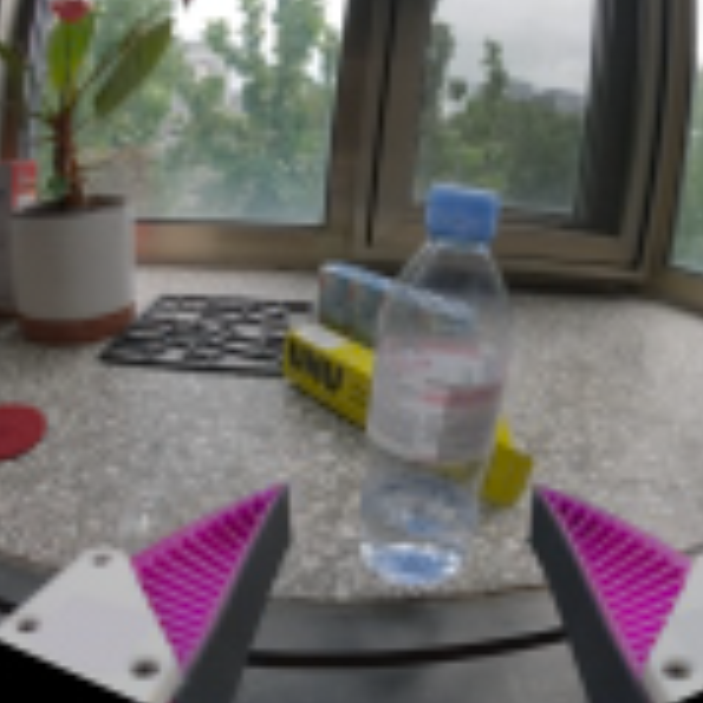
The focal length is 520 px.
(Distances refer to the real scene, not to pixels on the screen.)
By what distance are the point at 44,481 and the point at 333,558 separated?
0.216 metres

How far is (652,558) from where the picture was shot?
10.0 cm

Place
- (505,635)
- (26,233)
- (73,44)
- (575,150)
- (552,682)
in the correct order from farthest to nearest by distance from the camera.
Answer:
(575,150) > (73,44) > (26,233) > (505,635) > (552,682)

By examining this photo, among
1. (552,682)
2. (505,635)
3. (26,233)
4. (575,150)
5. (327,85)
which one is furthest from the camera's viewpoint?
(575,150)

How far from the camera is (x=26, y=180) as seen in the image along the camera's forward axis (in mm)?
562

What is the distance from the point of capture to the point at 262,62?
803 mm

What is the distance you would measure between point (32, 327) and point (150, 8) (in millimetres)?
619

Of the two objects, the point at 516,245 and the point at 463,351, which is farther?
the point at 516,245

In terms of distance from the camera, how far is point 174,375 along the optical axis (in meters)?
0.503

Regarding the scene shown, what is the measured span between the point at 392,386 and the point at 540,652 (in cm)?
16.4

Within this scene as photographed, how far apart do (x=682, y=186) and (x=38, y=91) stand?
52.41 inches

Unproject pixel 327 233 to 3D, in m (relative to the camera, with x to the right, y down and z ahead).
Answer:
(-0.045, -0.210, 0.910)

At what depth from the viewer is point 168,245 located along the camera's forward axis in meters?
0.893

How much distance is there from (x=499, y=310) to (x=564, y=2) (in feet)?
2.975

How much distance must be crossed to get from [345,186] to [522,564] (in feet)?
2.415

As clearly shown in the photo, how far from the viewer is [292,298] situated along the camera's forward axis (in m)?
0.772

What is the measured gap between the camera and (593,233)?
2.921 ft

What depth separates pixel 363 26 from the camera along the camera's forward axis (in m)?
0.767

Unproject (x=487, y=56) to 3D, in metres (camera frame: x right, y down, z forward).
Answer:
(0.238, -0.534, 0.805)

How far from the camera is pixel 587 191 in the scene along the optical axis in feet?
3.018

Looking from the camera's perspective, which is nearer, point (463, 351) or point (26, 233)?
point (463, 351)

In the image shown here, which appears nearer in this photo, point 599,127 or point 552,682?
point 552,682

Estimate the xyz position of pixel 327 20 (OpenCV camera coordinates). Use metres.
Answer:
(-0.057, -0.581, 0.782)
